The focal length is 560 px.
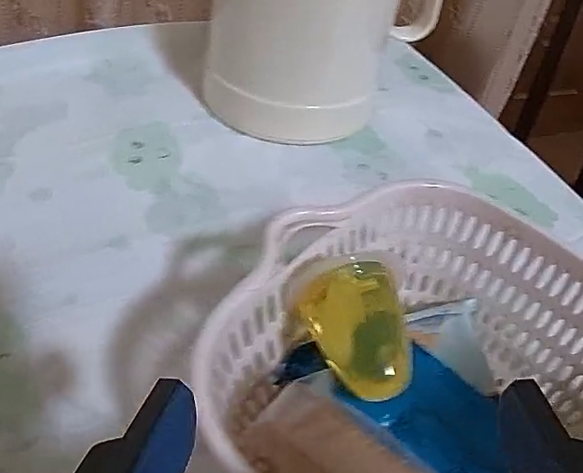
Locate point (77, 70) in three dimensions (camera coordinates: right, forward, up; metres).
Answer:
(-0.162, 0.382, 0.123)

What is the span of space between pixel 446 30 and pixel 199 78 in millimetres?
917

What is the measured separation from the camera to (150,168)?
1.068ft

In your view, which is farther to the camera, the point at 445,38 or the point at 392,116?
the point at 445,38

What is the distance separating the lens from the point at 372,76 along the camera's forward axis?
0.362 meters

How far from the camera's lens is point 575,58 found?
166.6 cm

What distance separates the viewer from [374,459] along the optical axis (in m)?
0.154

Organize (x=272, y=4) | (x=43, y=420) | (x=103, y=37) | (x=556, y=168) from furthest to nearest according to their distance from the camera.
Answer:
(x=556, y=168) → (x=103, y=37) → (x=272, y=4) → (x=43, y=420)

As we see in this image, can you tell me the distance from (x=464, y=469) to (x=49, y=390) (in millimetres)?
170

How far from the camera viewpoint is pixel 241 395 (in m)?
0.183

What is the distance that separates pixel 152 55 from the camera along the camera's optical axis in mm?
408

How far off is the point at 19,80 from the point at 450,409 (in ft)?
1.178

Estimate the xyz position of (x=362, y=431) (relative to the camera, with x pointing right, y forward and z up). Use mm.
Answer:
(21, 164, -60)

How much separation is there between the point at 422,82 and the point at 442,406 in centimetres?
34.1

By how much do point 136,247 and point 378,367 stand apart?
0.505 ft

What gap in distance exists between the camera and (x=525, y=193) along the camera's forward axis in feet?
1.205

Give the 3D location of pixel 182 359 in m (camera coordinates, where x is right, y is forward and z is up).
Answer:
(-0.049, 0.241, -0.054)

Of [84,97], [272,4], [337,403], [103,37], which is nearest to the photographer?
[337,403]

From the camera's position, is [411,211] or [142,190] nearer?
[411,211]

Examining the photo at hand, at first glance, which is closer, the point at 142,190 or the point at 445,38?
the point at 142,190

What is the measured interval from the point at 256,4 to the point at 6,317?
0.220 meters

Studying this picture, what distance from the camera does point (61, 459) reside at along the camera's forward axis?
0.647 ft

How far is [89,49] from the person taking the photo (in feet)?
1.296
